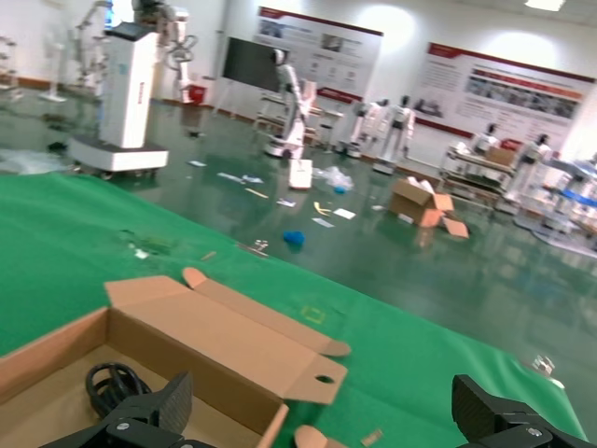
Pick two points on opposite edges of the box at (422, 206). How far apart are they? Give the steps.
True span ~ 60.0 cm
Edge pixels: (393, 196), (442, 213)
Apparent span = sqrt((442 - 393)**2 + (213 - 196)**2) = 52 px
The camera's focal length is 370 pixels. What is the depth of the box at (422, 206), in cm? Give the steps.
Distance from the camera = focal length * true span / apparent span = 370 * 60.0 / 52 = 426.9 cm
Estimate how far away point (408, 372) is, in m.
0.56
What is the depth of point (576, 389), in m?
2.09
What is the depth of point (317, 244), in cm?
299.1
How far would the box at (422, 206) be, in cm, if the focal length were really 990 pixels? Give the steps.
Distance from the camera = focal length * true span / apparent span = 990 * 60.0 / 52 = 1142.3 cm
